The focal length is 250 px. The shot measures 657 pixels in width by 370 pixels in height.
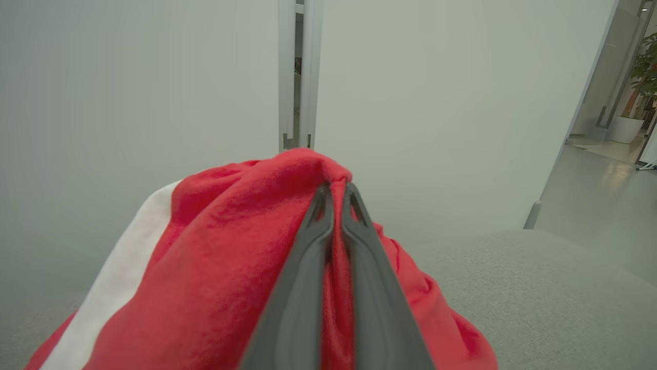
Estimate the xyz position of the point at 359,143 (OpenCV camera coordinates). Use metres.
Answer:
(0.077, -0.082, 0.616)

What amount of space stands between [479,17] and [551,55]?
0.993 feet

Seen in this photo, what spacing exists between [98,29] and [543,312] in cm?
79.3

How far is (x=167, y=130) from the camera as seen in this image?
1.567 feet

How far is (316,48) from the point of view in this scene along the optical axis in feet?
1.673

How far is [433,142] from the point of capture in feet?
2.240

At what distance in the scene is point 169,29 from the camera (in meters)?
0.423

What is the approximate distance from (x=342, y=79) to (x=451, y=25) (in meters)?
0.295

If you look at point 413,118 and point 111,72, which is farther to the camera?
point 413,118

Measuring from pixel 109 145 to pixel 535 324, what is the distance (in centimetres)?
72.6

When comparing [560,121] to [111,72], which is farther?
[560,121]

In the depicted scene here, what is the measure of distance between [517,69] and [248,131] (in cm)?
73.7

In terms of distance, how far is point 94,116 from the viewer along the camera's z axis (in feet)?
1.412

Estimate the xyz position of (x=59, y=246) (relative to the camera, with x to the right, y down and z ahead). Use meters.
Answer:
(-0.549, 0.142, 0.482)

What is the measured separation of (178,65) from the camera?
0.447m

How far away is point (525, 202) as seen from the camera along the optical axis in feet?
3.035

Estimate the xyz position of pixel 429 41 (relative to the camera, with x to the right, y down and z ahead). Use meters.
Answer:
(0.236, -0.314, 0.576)

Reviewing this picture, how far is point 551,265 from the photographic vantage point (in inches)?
16.79

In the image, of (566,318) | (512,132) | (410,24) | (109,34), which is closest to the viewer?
(566,318)

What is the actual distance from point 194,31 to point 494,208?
39.52 inches

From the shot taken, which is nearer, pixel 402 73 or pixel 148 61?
pixel 148 61

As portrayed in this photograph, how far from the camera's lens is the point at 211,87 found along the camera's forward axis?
0.477m

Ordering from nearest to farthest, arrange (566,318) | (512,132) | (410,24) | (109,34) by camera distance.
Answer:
(566,318) < (109,34) < (410,24) < (512,132)
